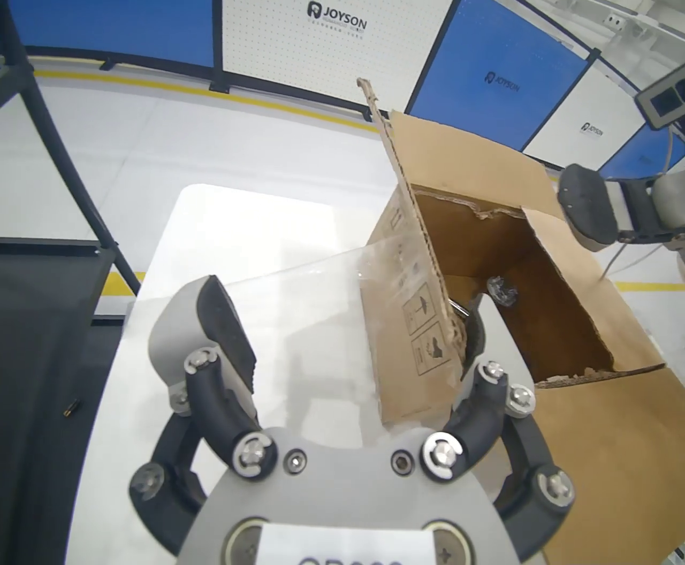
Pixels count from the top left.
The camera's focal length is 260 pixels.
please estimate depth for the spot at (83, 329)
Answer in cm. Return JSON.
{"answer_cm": 43.0}

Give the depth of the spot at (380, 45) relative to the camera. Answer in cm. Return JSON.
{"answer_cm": 173.3}

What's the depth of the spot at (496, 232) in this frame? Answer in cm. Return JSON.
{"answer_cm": 37.6}

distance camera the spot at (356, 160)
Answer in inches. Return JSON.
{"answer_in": 69.5}

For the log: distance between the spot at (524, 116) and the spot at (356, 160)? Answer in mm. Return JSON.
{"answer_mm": 1878}

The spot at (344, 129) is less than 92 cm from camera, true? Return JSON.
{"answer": false}

